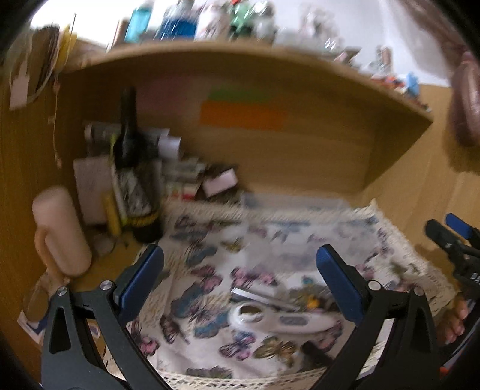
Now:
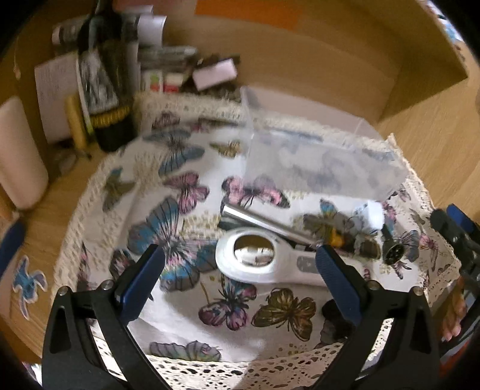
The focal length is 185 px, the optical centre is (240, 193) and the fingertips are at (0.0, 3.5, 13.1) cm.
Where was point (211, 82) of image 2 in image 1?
[217, 190]
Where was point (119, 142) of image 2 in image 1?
[150, 237]
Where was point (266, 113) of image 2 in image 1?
[262, 210]
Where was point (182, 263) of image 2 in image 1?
[207, 322]
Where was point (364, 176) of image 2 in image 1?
[344, 247]
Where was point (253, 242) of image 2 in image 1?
[251, 309]
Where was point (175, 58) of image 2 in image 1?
[190, 174]
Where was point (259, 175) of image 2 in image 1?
[257, 263]
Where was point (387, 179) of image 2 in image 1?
[368, 243]
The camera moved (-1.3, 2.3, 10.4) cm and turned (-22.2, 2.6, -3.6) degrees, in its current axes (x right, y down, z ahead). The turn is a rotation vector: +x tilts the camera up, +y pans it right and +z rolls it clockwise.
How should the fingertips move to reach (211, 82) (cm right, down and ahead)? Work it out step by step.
Same point in image 1: (217, 190)
Lens distortion: too large to triangulate
Depth ≈ 27.0 cm
Right of the camera ≈ -4.9 cm
Down from the camera ≈ -18.8 cm
Offset = (right, down, depth) - fingertips = (-4.9, -18.8, 27.0) - (0.0, 3.5, 13.1) = (-4.9, -22.3, 13.9) cm
Between the fingers? no
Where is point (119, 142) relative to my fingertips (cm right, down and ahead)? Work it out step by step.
Same point in image 1: (150, 237)
Lens distortion: too large to triangulate
Depth ≈ 22.1 cm
Right of the camera ≈ -17.6 cm
Down from the camera ≈ -7.4 cm
Offset = (right, down, depth) - fingertips = (-17.6, -7.4, 22.1) - (0.0, 3.5, 13.1) = (-17.6, -10.9, 9.0) cm
Between the fingers? no
